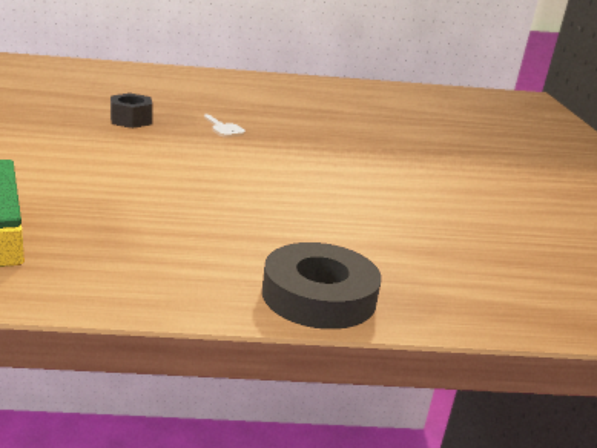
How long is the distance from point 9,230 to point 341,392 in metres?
0.98

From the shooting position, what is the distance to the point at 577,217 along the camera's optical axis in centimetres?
61.2

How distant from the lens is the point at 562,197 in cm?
64.8

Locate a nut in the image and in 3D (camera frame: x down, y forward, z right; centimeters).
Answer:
[131, 111], at (-10.4, 67.6, -15.4)

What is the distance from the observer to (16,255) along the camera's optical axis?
439 millimetres

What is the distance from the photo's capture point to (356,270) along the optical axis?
0.45 meters

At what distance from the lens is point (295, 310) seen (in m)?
0.42

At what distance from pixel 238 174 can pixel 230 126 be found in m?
0.11

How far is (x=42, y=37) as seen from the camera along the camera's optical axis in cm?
100.6

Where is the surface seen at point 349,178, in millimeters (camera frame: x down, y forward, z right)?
(-38, 632, 42)

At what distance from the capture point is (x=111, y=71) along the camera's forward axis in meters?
0.84

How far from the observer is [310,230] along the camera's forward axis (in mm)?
535

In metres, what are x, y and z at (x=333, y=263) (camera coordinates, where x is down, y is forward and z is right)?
(0.024, 0.461, 0.022)
